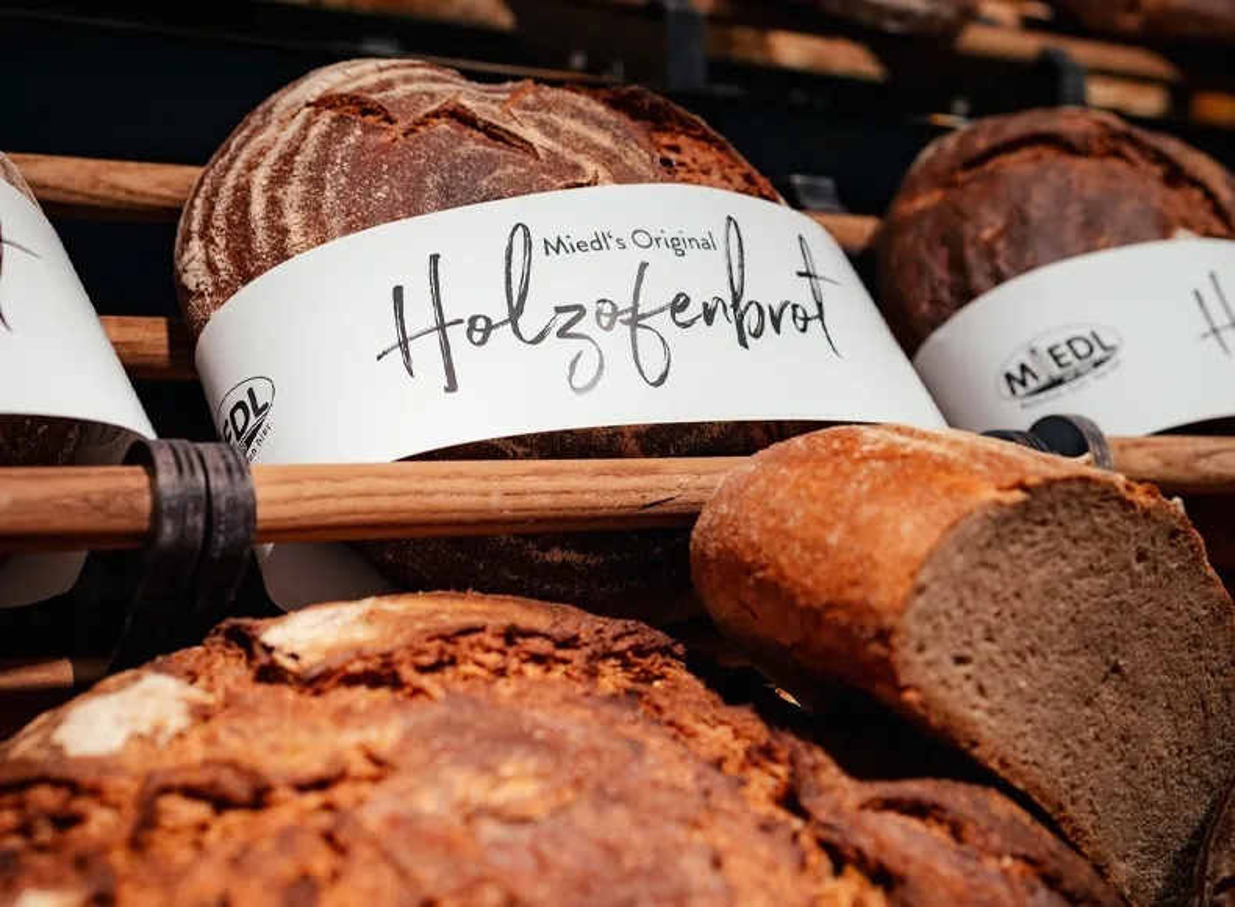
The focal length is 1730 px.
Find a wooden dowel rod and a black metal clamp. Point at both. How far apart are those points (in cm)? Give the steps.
Wooden dowel rod: at (107, 186), depth ≈ 74.4 cm
Black metal clamp: at (171, 557), depth ≈ 55.6 cm
Gap in the image plane ≈ 16.6 cm
Depth gap = 74.4 - 55.6 = 18.8 cm
Straight-line distance = √(gap in the image plane² + depth gap²) = √(16.6² + 18.8²) = 25.1 cm
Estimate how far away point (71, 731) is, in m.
0.524
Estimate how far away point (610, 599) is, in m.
0.665
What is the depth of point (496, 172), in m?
0.674
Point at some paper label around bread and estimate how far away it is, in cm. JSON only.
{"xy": [554, 329], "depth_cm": 63.7}
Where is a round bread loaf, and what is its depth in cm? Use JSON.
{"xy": [438, 168], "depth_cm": 67.2}
